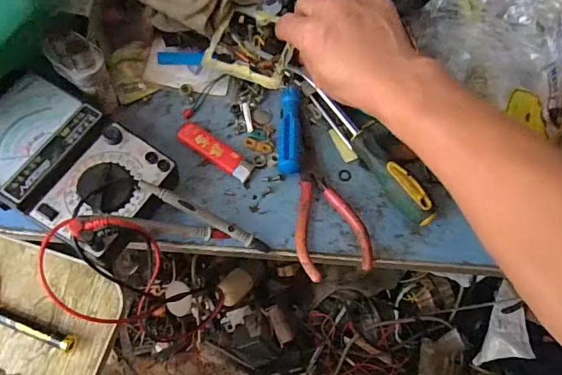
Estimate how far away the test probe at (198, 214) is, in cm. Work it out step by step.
Edges: (137, 181), (269, 251)
Physical size ~ 13.3 cm
Apparent size = sqrt((269 - 137)**2 + (251 - 181)**2) = 149 px
Focal length ~ 440 px
Depth = focal length * physical size / apparent size = 440 * 13.3 / 149 = 39.3 cm
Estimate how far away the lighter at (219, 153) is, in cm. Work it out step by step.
Edges: (180, 127), (250, 176)
Physical size ~ 8.4 cm
Apparent size = sqrt((250 - 180)**2 + (176 - 127)**2) = 85 px
Depth = focal length * physical size / apparent size = 440 * 8.4 / 85 = 43.5 cm
